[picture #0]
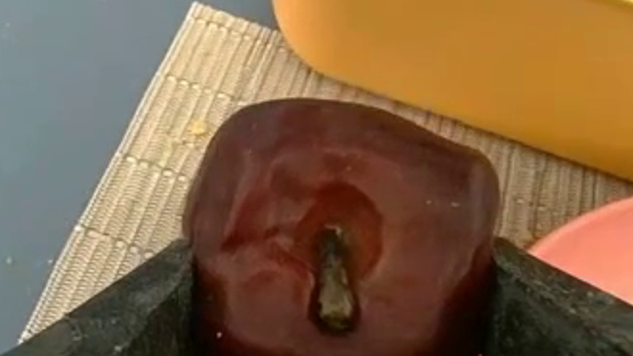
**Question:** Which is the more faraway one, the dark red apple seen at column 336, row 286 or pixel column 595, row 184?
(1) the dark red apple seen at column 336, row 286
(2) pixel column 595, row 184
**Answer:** 2

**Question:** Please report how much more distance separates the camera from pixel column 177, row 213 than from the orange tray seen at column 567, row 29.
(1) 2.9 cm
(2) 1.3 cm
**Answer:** 1

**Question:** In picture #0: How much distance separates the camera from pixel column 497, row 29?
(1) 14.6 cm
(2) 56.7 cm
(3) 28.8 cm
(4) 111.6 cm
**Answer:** 1

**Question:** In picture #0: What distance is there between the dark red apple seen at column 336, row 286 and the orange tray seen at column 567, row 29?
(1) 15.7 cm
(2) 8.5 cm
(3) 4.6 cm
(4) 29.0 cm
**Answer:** 2

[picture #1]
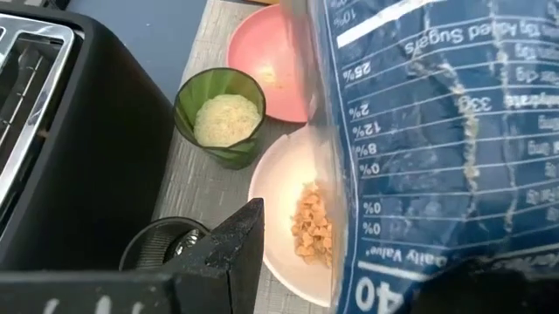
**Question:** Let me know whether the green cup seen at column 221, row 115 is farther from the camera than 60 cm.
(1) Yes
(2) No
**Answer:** 2

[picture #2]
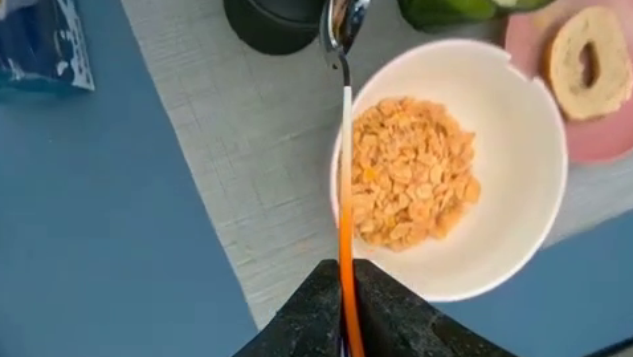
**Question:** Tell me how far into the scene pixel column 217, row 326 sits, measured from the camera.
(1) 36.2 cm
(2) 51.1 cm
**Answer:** 1

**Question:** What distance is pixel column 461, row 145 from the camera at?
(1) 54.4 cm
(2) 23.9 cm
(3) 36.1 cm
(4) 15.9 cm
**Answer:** 3

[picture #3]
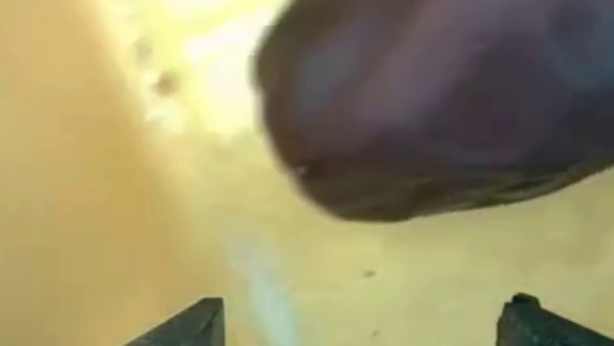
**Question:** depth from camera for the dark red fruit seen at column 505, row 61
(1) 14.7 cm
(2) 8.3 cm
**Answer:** 2

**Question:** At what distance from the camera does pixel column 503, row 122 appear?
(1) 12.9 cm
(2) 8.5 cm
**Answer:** 2

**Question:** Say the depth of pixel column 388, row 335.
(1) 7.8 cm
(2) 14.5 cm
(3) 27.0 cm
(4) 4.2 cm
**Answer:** 2

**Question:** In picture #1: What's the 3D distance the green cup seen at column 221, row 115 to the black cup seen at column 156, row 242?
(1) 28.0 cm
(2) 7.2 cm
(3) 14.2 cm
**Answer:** 3

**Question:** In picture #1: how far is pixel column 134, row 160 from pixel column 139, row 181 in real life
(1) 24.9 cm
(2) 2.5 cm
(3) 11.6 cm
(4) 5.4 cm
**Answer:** 2

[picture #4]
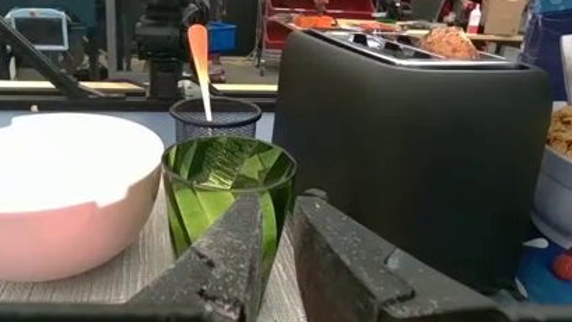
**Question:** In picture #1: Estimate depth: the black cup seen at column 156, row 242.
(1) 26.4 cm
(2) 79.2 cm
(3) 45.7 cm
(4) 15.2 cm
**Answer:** 1

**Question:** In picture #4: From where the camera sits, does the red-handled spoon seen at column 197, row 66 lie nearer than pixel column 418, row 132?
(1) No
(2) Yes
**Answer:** 1

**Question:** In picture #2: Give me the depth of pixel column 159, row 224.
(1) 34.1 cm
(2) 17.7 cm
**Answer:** 1

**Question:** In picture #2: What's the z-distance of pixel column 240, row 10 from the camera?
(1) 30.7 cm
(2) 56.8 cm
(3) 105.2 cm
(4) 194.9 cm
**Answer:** 1

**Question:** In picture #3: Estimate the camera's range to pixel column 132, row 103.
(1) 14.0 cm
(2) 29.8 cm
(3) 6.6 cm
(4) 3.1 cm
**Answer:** 1

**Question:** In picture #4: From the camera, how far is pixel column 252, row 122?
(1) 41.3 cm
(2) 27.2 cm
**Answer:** 1

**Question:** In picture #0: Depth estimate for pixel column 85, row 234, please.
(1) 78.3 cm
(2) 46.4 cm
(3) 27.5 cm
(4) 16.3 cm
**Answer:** 4

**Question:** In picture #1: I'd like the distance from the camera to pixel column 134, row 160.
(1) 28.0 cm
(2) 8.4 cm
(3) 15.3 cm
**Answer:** 1

